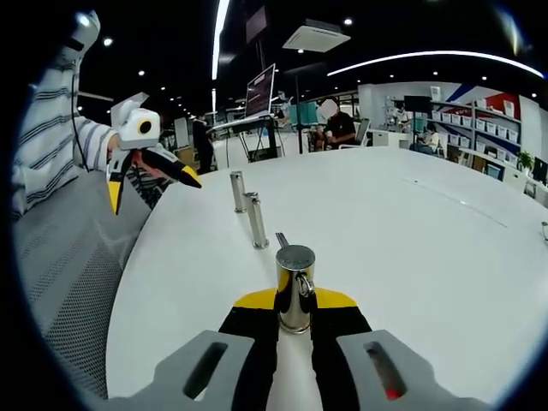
From where the picture was taken, the spot at pixel x=351, y=134 is about 2002 millimetres away.
The real-world distance between the spot at pixel x=429, y=215 and the spot at pixel x=351, y=134 is approximately 2104 millimetres.
The depth gap between the spot at pixel x=192, y=241 and the farther spot at pixel x=333, y=70 is 3863 millimetres.
The distance between the camera and the spot at pixel x=311, y=339 comes out to 88 millimetres.
Between the spot at pixel x=324, y=174 and the spot at pixel x=429, y=215, the lens is nearest to the spot at pixel x=429, y=215.
The spot at pixel x=261, y=220 is at a depth of 192 millimetres.
The spot at pixel x=324, y=174 lies at a distance from the spot at pixel x=311, y=339 of about 392 millimetres.
The distance from the spot at pixel x=261, y=220 to the spot at pixel x=333, y=70 is 5838 millimetres.
